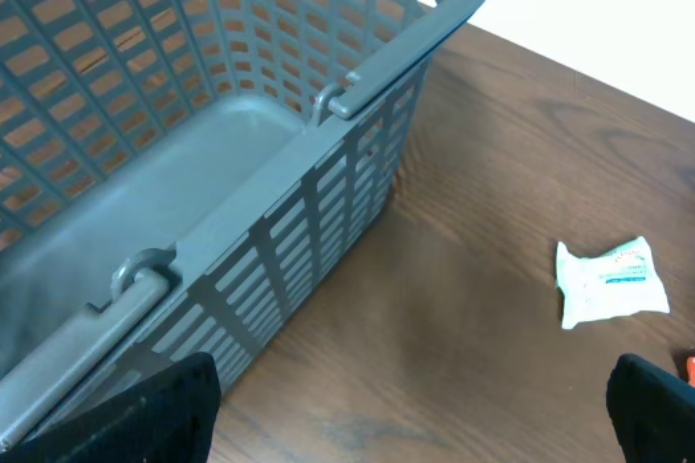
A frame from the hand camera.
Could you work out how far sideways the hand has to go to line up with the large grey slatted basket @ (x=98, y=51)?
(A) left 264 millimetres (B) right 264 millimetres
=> A
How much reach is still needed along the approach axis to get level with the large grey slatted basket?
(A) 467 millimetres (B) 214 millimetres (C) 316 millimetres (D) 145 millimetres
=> C
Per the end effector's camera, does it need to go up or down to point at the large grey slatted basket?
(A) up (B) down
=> A
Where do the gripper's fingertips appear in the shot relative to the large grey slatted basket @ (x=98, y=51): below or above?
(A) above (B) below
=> B
